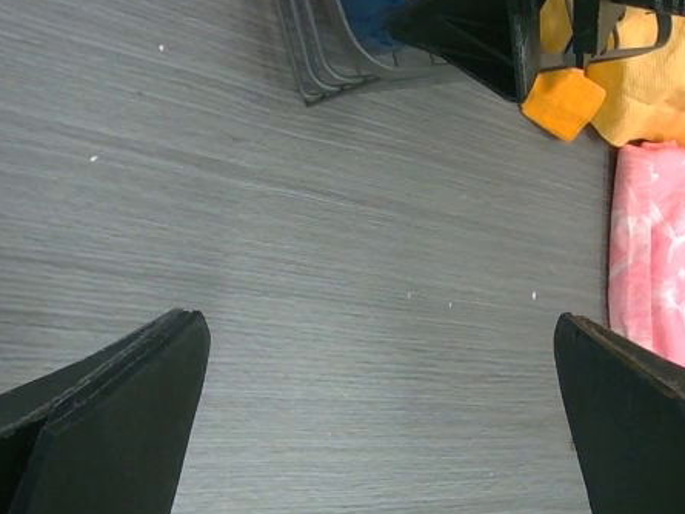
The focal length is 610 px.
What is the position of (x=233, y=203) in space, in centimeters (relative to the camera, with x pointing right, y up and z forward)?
(-6.1, 3.0, 35.0)

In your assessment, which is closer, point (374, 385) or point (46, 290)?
point (46, 290)

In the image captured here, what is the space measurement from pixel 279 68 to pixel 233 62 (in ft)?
0.09

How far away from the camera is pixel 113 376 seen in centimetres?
10.4

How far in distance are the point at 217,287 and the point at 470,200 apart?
0.19 meters

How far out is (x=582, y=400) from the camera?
12.7 cm

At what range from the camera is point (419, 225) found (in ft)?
1.34

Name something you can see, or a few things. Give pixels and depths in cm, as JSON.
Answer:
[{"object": "rack", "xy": [313, 54], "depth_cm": 36.8}]

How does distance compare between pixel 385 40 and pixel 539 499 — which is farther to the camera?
pixel 539 499

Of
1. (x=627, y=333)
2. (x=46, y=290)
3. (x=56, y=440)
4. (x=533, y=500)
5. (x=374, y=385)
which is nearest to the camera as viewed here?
(x=56, y=440)

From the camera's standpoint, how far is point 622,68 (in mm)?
430

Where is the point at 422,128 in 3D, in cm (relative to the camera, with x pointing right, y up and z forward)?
(5.6, 8.9, 41.5)

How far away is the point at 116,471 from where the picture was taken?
0.10m

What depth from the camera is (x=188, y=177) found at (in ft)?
1.12

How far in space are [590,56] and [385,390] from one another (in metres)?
0.24

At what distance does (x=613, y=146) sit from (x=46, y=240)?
43.9 centimetres

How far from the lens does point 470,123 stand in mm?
435

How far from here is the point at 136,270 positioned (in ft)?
1.06
